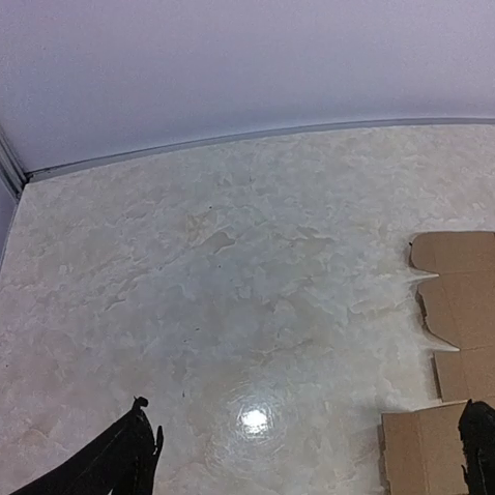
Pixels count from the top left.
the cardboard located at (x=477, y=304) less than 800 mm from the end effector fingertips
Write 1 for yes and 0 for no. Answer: 1
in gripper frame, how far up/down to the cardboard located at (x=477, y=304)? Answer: 155 mm down
